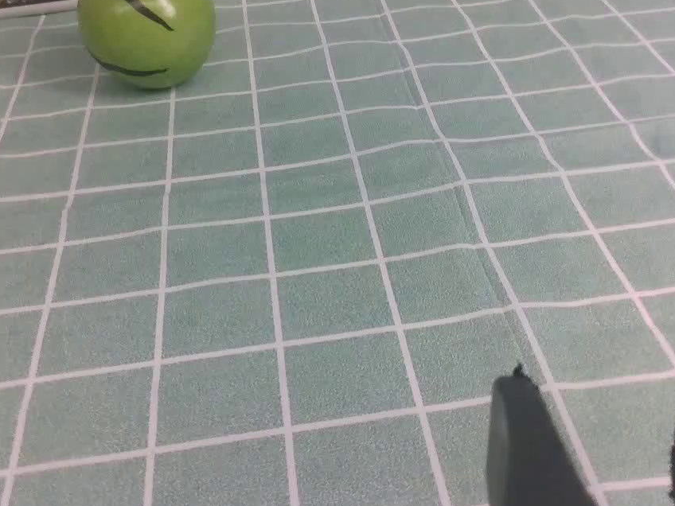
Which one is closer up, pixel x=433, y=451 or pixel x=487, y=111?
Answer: Pixel x=433, y=451
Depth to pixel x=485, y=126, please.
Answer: 32.7cm
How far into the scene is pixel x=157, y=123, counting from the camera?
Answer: 33.9cm
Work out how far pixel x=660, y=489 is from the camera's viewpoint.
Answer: 19.8cm
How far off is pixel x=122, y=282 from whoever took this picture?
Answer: 26.2cm
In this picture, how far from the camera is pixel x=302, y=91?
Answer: 35.7cm
